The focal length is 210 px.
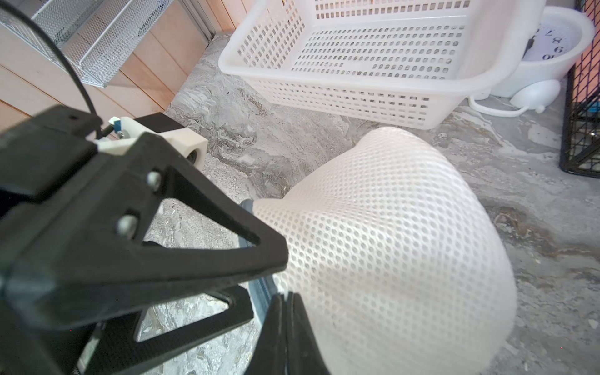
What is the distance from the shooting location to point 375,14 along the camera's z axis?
14.65 inches

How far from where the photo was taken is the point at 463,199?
10.9 cm

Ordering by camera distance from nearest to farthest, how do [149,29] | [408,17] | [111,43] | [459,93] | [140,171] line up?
1. [140,171]
2. [459,93]
3. [408,17]
4. [111,43]
5. [149,29]

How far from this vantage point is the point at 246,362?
0.241 meters

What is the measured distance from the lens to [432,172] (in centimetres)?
11.5

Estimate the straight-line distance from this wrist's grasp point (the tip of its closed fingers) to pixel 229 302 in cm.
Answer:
4.1

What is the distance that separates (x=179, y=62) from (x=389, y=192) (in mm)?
727

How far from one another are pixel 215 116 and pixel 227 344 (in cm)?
39.3

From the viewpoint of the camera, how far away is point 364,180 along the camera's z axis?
0.428ft

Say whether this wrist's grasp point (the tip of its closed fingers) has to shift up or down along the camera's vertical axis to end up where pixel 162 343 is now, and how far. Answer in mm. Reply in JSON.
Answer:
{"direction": "down", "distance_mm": 18}

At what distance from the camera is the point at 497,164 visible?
0.751 feet

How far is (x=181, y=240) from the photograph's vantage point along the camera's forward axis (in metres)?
0.354

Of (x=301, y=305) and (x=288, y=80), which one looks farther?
(x=288, y=80)

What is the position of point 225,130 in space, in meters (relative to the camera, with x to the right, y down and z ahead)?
(-0.127, -0.104, 0.428)

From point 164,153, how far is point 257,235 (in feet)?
0.155

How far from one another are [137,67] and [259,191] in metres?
0.514

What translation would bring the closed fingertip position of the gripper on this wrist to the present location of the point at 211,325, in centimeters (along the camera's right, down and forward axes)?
(-4.0, 1.7, 1.2)

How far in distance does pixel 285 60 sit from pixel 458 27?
0.279m

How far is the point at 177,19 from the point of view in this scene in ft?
1.948

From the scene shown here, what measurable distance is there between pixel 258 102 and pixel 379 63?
0.742 feet

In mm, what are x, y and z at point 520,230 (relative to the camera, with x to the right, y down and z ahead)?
(223, 41, 200)

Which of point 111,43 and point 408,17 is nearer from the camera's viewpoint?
point 408,17

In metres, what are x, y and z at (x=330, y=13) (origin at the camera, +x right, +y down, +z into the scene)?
(0.085, -0.314, 0.411)

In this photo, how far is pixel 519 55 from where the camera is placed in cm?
16.1

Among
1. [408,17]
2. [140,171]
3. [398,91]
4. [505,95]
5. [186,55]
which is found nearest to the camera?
[140,171]

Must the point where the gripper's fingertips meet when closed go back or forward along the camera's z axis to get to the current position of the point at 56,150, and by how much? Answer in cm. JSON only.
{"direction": "back", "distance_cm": 2.7}

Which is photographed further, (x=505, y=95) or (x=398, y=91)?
(x=505, y=95)
